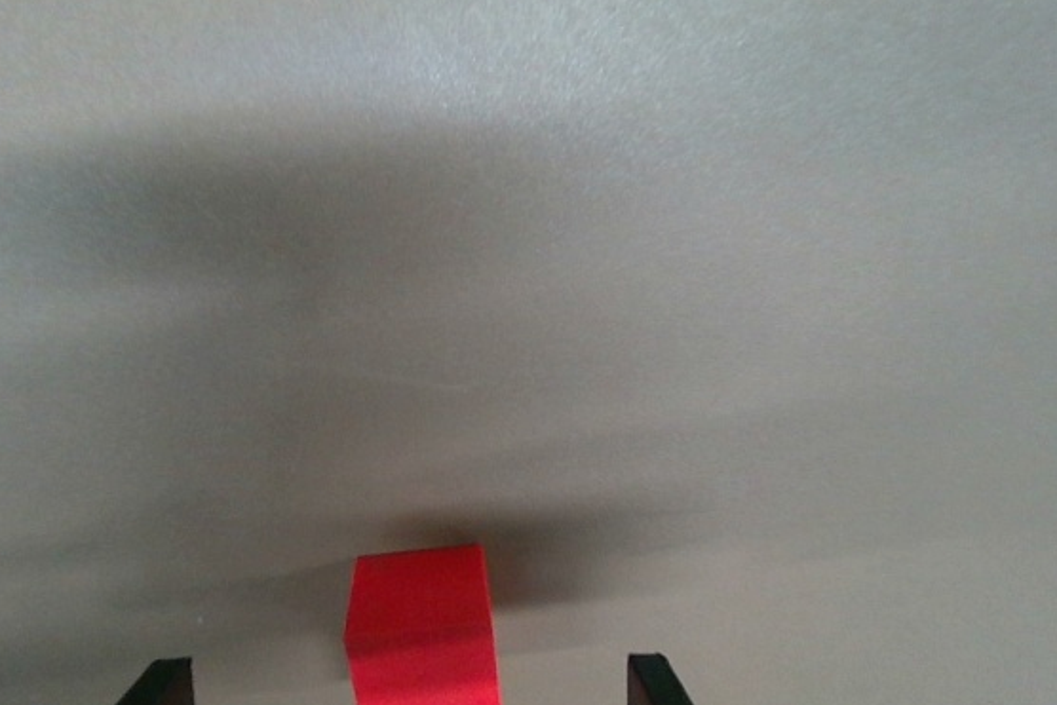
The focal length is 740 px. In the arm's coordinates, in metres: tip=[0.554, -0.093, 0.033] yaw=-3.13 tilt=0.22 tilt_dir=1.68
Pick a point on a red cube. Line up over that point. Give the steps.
Red cube: pixel (422, 647)
Where the gripper would land: (413, 644)
Error right in the image ≈ 0.003 m
Error up in the image ≈ 0.000 m
Image right, in the arm's axes = (cos(yaw), sin(yaw)) = (cos(-3.13), sin(-3.13)) = (-1.000, -0.012)
Image up, in the arm's axes = (-sin(yaw), cos(yaw)) = (0.012, -1.000)
Move = error right · image right + error up · image up = 0.003 · (-1.000, -0.012) + 0.000 · (0.012, -1.000) = (-0.003, 0.000) m
Goal = tip + move = (0.554, -0.093) + (-0.003, 0.000) = (0.551, -0.093) m
Distance to move = √((-0.003)² + 0.000²) = 0.003 m
Lined up before moving (within 0.02 m)? 0.003 < 0.02, so yes
